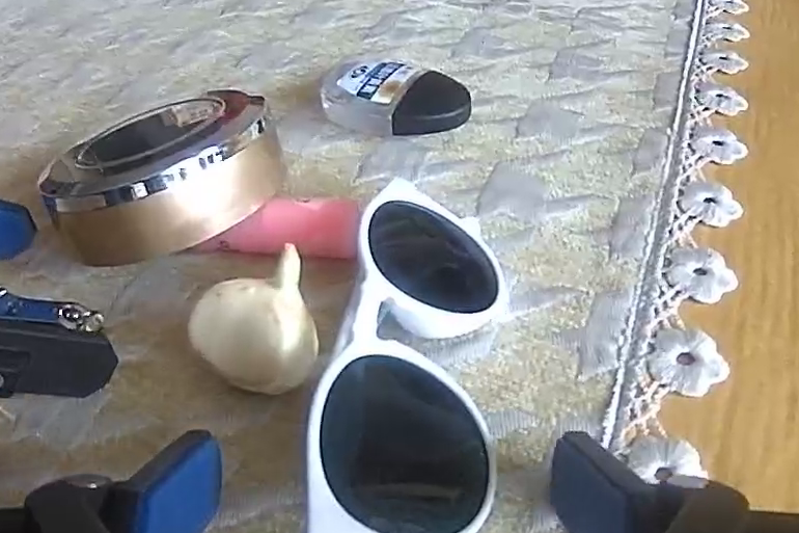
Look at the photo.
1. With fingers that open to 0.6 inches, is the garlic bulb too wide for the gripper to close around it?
yes
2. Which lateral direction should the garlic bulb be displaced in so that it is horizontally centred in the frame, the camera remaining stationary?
right
